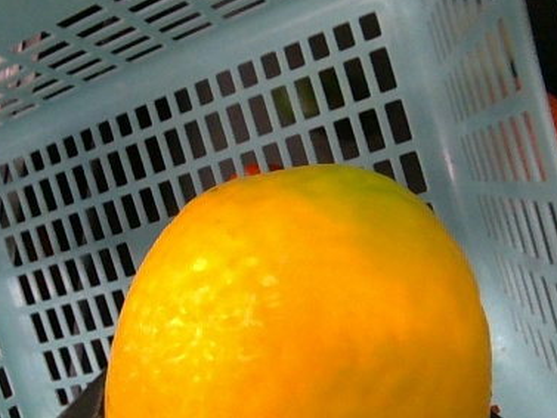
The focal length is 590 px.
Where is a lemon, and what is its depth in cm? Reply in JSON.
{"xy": [297, 386], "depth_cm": 6.4}
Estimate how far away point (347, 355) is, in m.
0.065
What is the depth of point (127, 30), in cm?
29.4
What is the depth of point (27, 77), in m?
0.310
